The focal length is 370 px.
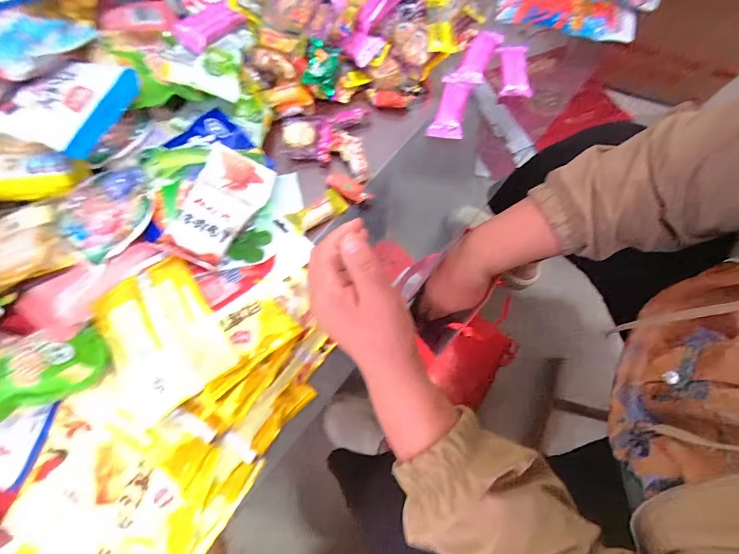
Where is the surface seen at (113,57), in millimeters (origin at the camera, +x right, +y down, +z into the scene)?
(-297, -254, 424)

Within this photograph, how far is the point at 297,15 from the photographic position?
47.8cm

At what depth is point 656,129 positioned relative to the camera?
1.179ft

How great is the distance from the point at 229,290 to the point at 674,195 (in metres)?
0.443

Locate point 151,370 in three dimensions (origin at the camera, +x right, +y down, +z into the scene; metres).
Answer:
(-0.200, 0.086, 0.337)

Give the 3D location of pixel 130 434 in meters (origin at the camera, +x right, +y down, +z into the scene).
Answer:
(-0.216, 0.143, 0.331)

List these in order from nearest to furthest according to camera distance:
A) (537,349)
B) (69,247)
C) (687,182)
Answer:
(687,182) → (69,247) → (537,349)

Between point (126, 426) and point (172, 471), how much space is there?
0.059 metres

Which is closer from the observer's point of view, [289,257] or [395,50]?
[289,257]

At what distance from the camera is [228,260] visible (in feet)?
1.323

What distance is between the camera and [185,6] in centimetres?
48.8

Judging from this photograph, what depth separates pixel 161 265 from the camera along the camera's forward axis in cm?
38.6

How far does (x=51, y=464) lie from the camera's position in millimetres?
329

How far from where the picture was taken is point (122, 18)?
0.466 meters

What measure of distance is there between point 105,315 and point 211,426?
0.157 metres

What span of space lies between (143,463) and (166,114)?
408 mm

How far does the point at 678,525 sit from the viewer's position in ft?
0.760

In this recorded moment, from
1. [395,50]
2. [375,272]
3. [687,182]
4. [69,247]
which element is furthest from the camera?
[395,50]

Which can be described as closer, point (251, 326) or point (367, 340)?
point (367, 340)

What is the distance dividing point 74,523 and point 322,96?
534 millimetres

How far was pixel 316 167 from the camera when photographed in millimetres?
484

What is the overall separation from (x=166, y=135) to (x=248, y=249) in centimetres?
19.6
